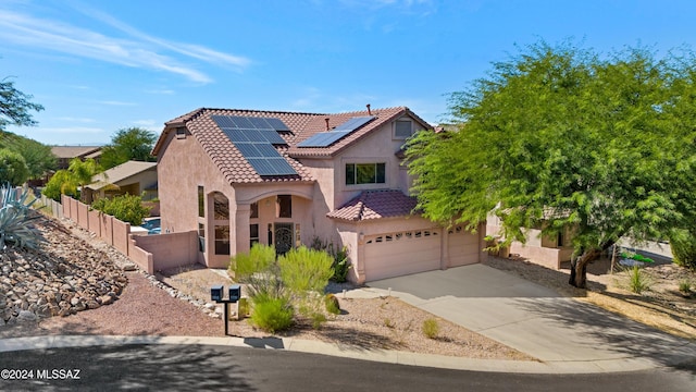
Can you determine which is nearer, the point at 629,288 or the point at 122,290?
the point at 122,290

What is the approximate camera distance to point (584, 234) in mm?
15148

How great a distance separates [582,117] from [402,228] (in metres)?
8.00

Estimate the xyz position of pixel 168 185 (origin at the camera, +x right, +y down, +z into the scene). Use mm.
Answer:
(-9527, -547, 25078)

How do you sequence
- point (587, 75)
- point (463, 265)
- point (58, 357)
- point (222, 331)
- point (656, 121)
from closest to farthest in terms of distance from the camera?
1. point (58, 357)
2. point (222, 331)
3. point (656, 121)
4. point (587, 75)
5. point (463, 265)

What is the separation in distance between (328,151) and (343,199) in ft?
6.93

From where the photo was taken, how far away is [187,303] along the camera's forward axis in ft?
48.1

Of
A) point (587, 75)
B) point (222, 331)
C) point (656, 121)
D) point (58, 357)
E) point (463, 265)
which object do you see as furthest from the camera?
point (463, 265)

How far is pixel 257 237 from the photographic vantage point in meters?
21.2

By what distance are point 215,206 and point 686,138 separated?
56.8 feet

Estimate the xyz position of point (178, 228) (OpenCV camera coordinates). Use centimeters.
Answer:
(-852, 162, 2388)

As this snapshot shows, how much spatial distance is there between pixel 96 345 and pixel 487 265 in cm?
1724

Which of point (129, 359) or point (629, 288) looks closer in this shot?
point (129, 359)

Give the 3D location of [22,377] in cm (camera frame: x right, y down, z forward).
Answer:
(-626, 348, 910)

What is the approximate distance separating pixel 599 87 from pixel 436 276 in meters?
9.58

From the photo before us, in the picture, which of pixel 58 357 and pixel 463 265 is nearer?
pixel 58 357

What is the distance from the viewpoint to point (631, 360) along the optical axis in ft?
41.7

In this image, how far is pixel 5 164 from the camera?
46.0 metres

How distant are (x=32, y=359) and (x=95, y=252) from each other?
1062cm

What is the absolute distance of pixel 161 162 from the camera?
85.3ft

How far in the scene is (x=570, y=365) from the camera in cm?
1226

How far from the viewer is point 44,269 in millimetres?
14500

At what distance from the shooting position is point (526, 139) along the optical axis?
14.8 m
